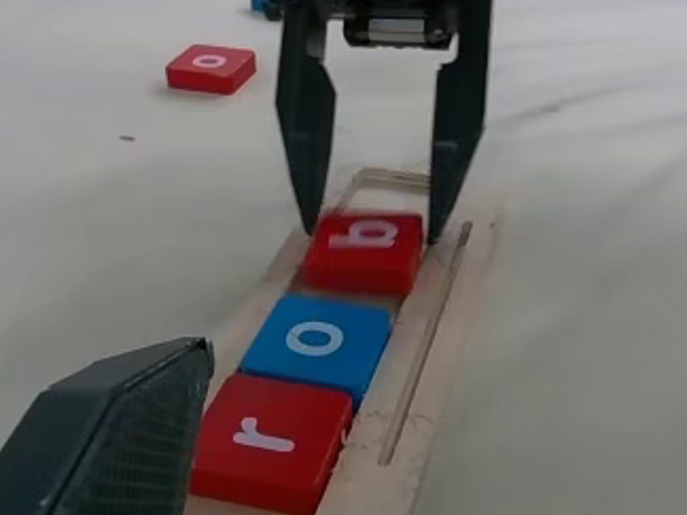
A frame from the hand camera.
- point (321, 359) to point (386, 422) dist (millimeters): 23
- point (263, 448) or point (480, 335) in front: point (263, 448)
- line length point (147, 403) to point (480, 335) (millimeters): 149
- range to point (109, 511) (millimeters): 71
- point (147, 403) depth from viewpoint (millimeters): 82
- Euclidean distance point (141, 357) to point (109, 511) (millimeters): 23
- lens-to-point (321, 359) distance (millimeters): 194
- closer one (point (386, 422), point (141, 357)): point (141, 357)
